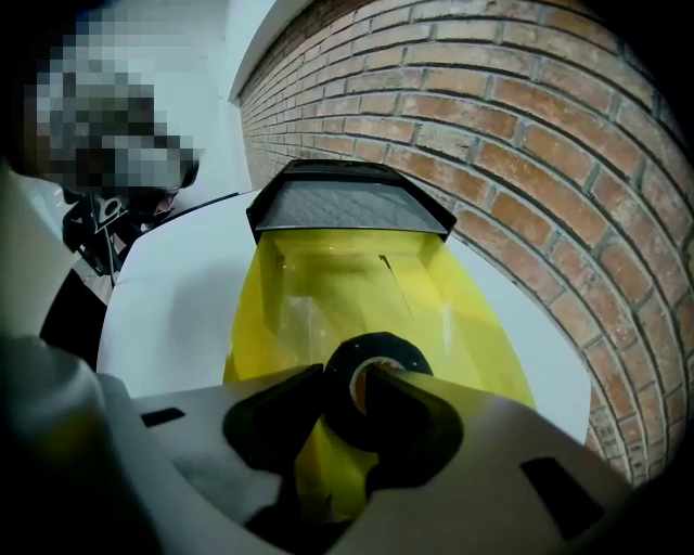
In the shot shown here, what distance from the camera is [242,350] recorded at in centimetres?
9.0

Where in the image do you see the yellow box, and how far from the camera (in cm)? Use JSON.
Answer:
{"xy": [359, 287], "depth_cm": 16.8}

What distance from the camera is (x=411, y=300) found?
162 millimetres

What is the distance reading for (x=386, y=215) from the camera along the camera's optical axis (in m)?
0.168

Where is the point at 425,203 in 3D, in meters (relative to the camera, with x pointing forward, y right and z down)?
(0.190, 0.102, -0.103)

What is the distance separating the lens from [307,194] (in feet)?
0.614

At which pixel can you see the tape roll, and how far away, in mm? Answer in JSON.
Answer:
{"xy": [374, 349], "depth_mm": 106}

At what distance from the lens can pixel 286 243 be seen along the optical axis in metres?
0.168

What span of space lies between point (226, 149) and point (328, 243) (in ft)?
8.530

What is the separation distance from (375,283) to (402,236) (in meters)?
0.065

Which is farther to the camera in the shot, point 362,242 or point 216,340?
point 362,242

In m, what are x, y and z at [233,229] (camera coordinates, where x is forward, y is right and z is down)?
(0.240, -0.194, -0.090)

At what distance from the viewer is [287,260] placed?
0.594 feet

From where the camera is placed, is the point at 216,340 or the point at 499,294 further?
the point at 499,294

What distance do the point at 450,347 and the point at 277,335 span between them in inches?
6.12

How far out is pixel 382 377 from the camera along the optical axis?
0.261 ft

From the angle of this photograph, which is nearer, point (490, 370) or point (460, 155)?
point (490, 370)

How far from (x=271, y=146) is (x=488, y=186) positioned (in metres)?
1.201

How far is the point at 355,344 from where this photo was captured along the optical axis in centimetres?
10.8
